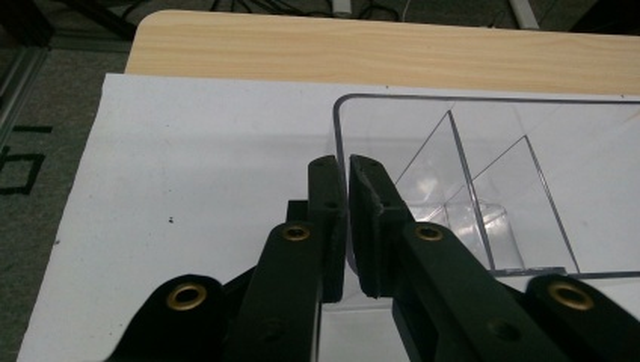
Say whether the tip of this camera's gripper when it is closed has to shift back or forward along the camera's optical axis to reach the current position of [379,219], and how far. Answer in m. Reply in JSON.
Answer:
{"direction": "back", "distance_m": 0.031}

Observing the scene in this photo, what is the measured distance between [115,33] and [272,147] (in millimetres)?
1108

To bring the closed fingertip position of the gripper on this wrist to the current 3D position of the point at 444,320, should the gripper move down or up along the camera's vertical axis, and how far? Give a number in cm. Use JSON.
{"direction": "down", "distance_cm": 1.7}

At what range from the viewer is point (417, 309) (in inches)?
2.82

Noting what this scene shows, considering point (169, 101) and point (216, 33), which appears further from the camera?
point (216, 33)

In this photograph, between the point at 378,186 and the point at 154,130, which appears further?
the point at 154,130

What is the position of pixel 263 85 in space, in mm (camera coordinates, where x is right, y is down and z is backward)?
(-41, -69, -236)

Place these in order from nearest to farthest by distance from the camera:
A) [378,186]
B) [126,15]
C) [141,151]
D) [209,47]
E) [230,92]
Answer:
[378,186]
[141,151]
[230,92]
[209,47]
[126,15]

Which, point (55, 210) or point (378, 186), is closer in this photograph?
point (378, 186)

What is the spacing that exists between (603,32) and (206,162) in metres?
1.446

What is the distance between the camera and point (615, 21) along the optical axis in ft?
3.488

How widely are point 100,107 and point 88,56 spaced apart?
41.36 inches

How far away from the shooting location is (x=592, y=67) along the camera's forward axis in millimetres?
308

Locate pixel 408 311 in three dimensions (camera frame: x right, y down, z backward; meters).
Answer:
(0.020, 0.030, -0.075)

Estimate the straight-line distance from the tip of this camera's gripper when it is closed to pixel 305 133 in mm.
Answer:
117

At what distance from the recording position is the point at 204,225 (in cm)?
18.8

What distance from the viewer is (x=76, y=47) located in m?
1.028

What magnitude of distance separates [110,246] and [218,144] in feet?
0.276

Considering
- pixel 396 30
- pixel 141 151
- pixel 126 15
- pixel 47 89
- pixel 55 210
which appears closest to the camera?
pixel 141 151

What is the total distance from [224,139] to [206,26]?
0.133 meters

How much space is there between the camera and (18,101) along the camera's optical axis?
929mm

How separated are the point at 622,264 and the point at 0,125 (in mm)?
1279

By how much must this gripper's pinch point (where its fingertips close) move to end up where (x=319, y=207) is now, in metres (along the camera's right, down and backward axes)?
(-0.010, -0.001, 0.028)

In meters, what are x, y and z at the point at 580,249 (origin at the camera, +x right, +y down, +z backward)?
(0.164, 0.043, -0.204)

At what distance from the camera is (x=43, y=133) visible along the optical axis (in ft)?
2.935

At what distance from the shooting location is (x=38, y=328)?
0.158 metres

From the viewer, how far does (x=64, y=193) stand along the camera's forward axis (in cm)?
82.8
